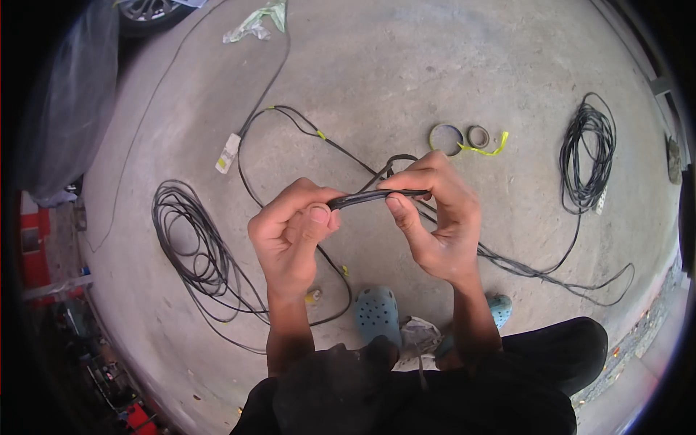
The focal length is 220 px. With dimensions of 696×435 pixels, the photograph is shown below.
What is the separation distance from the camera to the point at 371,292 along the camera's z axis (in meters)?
0.518

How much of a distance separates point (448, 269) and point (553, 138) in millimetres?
560

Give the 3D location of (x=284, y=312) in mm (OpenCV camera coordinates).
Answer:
(-81, 105, 237)

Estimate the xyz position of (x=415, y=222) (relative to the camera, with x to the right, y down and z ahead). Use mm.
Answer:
(51, 0, 183)

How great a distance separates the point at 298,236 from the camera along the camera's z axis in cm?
17.2

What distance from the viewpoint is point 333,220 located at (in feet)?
0.619

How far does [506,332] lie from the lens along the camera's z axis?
1.741 ft

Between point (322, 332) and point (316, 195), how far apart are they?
1.878ft

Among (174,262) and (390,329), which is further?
(174,262)

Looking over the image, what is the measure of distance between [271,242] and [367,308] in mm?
414

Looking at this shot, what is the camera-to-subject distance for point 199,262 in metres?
0.624

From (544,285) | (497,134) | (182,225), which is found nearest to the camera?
(497,134)

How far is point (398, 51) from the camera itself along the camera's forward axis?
43.5cm

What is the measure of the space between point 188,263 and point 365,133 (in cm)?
73.1

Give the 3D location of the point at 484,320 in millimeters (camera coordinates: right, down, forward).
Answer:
(182, 137, 252)

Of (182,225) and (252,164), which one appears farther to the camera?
(182,225)

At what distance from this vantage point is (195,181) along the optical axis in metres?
0.591

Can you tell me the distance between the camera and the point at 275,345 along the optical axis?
29.6cm

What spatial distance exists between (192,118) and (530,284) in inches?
47.73

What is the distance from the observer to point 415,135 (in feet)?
1.548

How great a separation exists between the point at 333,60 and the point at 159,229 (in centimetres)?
85.7

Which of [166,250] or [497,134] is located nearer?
[497,134]

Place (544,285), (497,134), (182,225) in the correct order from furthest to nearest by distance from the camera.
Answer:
(182,225)
(544,285)
(497,134)
